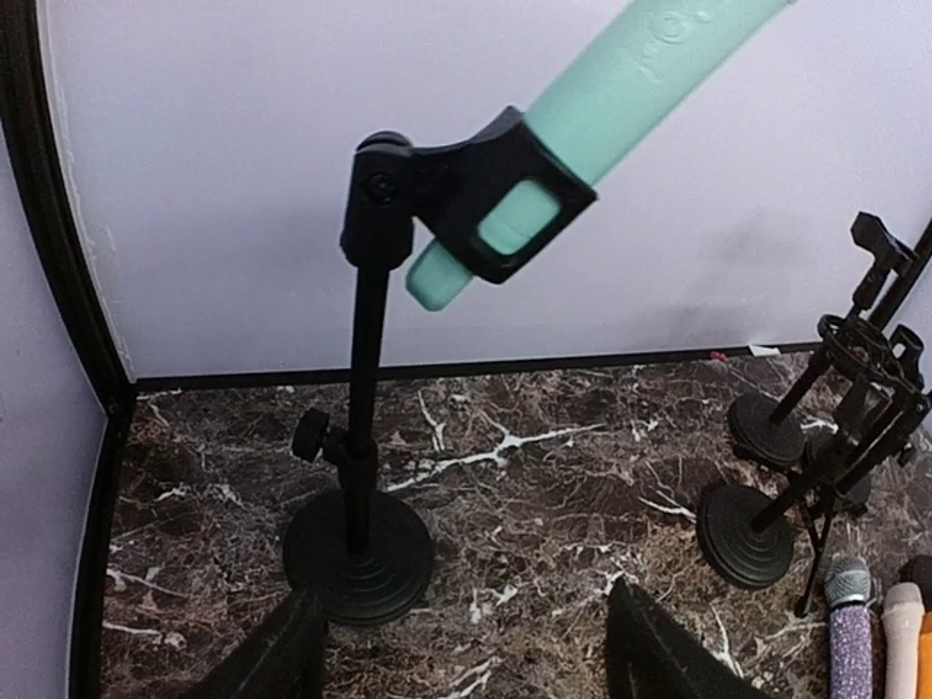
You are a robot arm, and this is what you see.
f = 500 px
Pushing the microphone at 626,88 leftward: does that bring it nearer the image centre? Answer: Yes.
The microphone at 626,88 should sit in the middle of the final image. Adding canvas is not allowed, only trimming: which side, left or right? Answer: Left.
